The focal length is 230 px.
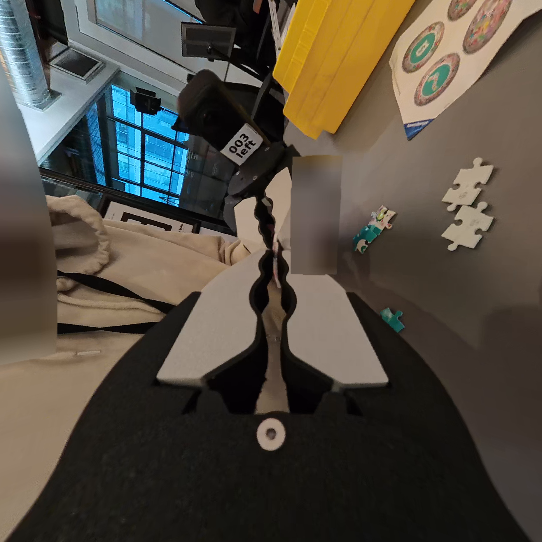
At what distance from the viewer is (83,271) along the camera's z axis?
12.08 inches

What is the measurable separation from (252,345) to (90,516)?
0.045 metres

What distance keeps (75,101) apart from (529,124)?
4640mm

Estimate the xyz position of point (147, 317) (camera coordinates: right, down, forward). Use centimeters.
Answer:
(-15.4, 5.9, 29.7)

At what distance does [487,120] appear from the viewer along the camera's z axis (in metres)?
0.189

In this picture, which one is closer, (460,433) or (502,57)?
(460,433)

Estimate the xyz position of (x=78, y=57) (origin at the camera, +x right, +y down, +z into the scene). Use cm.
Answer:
(-294.2, -327.7, 366.9)

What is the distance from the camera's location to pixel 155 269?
13.97 inches

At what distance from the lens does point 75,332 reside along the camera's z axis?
0.828ft

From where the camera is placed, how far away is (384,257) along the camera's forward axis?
0.256 m

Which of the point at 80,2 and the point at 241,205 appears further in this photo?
the point at 80,2

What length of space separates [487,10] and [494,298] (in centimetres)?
24.9

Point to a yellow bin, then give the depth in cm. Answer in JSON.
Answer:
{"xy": [337, 52], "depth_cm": 31.8}

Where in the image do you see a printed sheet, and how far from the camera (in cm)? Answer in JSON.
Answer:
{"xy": [467, 52], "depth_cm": 21.6}

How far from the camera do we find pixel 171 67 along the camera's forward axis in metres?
4.244

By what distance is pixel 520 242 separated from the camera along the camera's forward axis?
0.155 metres

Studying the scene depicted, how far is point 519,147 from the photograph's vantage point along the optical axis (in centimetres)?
16.6

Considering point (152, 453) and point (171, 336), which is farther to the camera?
point (171, 336)

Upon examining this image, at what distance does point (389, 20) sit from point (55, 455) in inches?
23.09
